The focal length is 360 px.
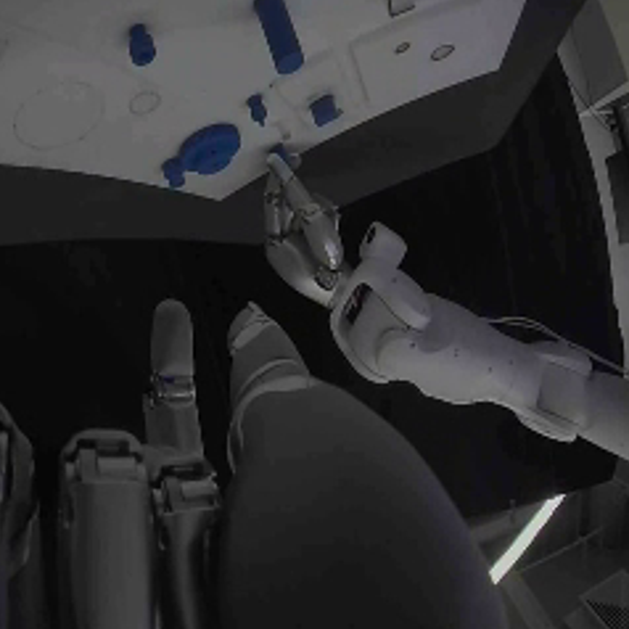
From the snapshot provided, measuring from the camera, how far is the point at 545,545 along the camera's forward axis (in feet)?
7.251

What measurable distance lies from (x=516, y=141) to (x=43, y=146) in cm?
158.3

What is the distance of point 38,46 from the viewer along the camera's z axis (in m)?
0.136

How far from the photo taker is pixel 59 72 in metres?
0.160

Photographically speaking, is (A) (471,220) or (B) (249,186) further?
(A) (471,220)

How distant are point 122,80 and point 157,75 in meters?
0.026

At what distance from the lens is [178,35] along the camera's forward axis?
17.5 cm

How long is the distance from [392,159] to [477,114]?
0.551 ft

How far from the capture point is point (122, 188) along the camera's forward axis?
337 mm

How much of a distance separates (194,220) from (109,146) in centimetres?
29.1

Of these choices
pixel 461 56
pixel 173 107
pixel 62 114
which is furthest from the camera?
pixel 461 56

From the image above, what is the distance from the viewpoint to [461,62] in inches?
13.18

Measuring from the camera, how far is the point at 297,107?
0.327 m

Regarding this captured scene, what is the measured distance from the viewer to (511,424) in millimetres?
1253

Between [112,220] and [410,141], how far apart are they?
1.508 ft

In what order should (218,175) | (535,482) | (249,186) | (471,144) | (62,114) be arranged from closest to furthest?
(62,114) → (218,175) → (249,186) → (471,144) → (535,482)

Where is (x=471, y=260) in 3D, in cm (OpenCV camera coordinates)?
(61.1, -18.3, 134.6)

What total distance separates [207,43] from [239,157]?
0.207 m

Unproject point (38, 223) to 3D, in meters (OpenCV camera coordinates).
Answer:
(-0.277, -0.091, 0.294)

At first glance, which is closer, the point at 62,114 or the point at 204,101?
the point at 62,114

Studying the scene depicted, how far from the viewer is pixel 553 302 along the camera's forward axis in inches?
51.87

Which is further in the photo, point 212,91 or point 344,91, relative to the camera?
point 344,91

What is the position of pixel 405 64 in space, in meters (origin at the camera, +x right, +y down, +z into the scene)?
(0.091, -0.189, 0.313)
